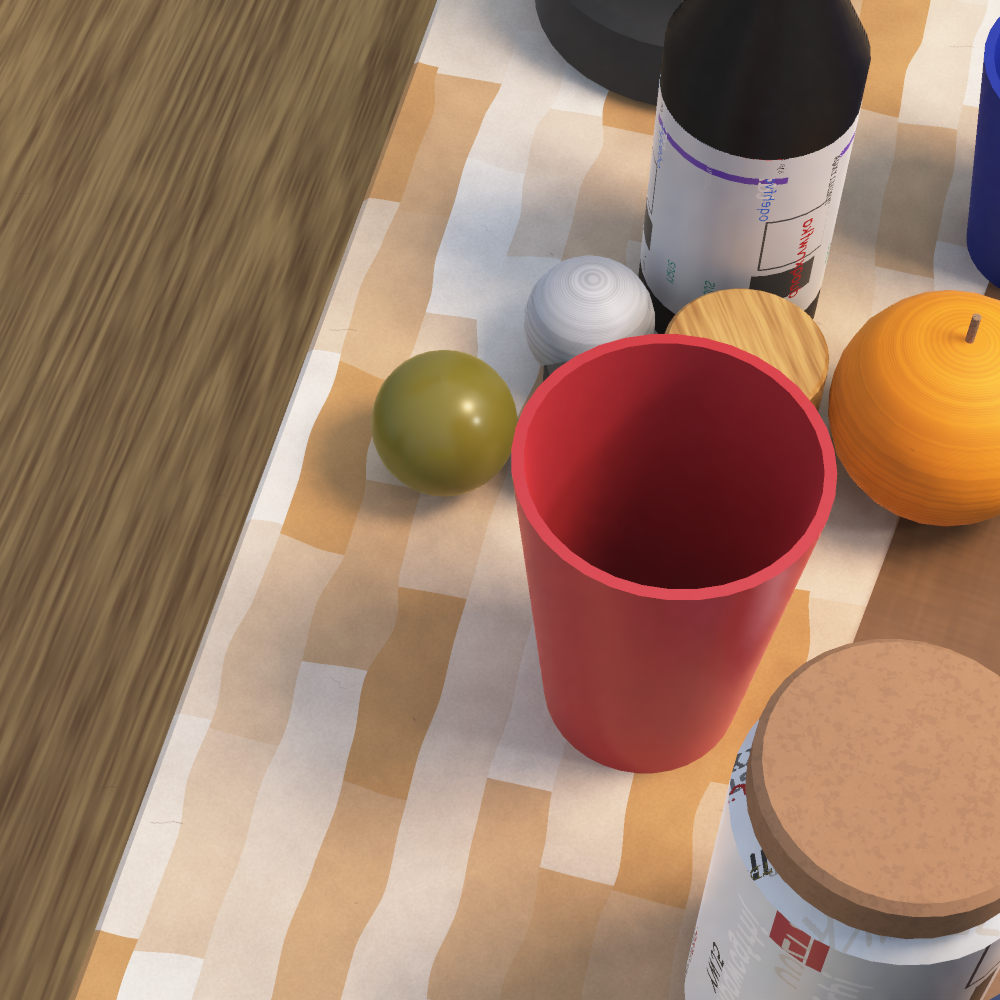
Please compare point (87, 99) and the ball at (585, 308) and say which is nearer to the camera.
Answer:
That would be the ball at (585, 308).
Depth of the cup at (666, 511) from the viewer?
Answer:
Roughly 58.5 centimetres from the viewpoint.
Estimate the camera's range to point (843, 729).
Answer:
Its depth is about 45.0 centimetres.
So how far is the ball at (585, 308) from point (661, 760)?
Answer:
It's about 13.8 centimetres.
I need the actual distance from point (822, 412) to point (843, 729), not the on-screen one.
Answer:
~22.7 centimetres
Looking at this photo, what's the depth of point (852, 954)?
Answer:
Maybe 44.3 centimetres.
Checking: how far is the cup at (666, 511) from point (852, 954)?
Answer:
17.0 centimetres or so.
Length of the straight line joining point (87, 99) and point (453, 390)?
Answer:
Somewhere around 118.5 centimetres.
